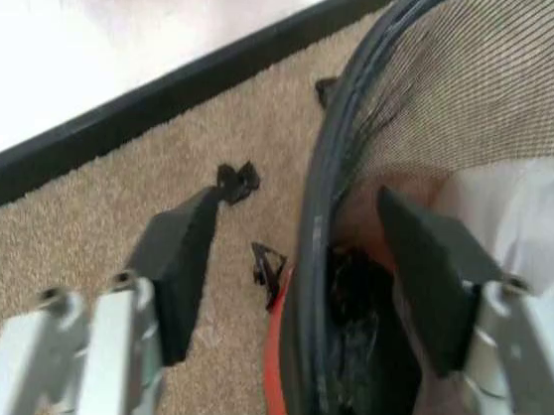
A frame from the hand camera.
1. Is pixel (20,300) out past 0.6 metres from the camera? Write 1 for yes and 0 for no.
0
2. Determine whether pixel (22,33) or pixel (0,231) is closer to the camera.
pixel (22,33)
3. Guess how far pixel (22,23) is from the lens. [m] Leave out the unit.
0.215
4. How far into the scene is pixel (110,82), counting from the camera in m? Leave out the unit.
0.291
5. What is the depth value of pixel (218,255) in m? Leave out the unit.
0.342
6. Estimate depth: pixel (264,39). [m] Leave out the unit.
0.374
